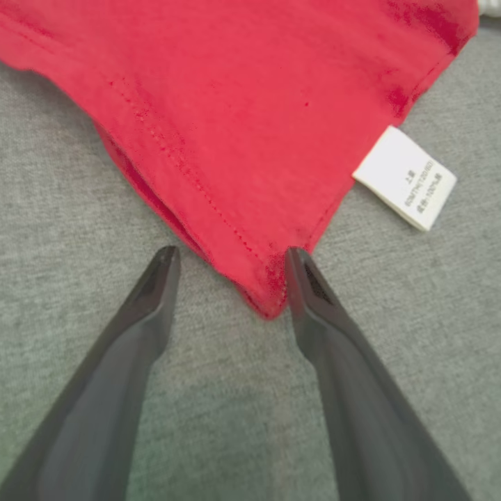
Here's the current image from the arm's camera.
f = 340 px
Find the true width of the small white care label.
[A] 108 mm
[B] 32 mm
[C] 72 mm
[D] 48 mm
B
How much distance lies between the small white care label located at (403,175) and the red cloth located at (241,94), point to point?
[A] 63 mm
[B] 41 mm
A
